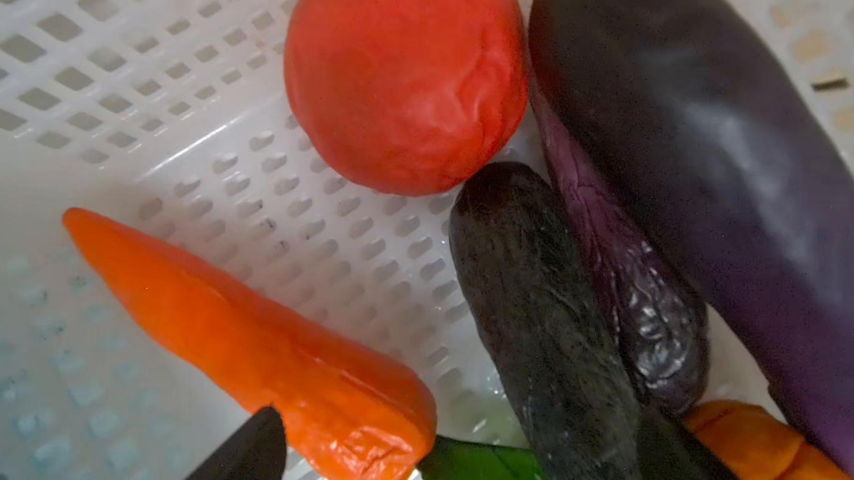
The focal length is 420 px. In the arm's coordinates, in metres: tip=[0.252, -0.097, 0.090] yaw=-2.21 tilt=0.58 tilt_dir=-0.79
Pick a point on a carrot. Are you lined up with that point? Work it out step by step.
Carrot: at (355, 403)
Going straight down, the gripper lands at: (440, 346)
Offset right in the picture ~ -0.028 m
Offset up in the picture ~ -0.007 m
Picture right, in the arm's axes = (cos(yaw), sin(yaw)) = (cos(-2.21), sin(-2.21)) = (-0.597, -0.803)
Picture up, in the arm's axes = (-sin(yaw), cos(yaw)) = (0.803, -0.597)
Move = offset right * picture right + offset up * picture up = -0.028 * (-0.597, -0.803) + (-0.007) * (0.803, -0.597) = (0.011, 0.027) m
Target = tip + move = (0.252, -0.097) + (0.011, 0.027) = (0.263, -0.070) m
Length of the move = sqrt(0.011**2 + 0.027**2) = 0.029 m
Lined up (within 0.02 m)? 0.029 >= 0.02, so no
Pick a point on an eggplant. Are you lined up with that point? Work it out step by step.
Eggplant: at (664, 82)
Going straight down, the gripper lands at: (440, 346)
Offset right in the picture ~ 0.046 m
Offset up in the picture ~ 0.073 m
Picture right, in the arm's axes = (cos(yaw), sin(yaw)) = (cos(-2.21), sin(-2.21)) = (-0.597, -0.803)
Picture up, in the arm's axes = (-sin(yaw), cos(yaw)) = (0.803, -0.597)
Move = offset right * picture right + offset up * picture up = 0.046 * (-0.597, -0.803) + 0.073 * (0.803, -0.597) = (0.031, -0.081) m
Target = tip + move = (0.252, -0.097) + (0.031, -0.081) = (0.283, -0.178) m
Length of the move = sqrt(0.031**2 + (-0.081)**2) = 0.087 m
Lined up (within 0.02 m)? 0.087 >= 0.02, so no
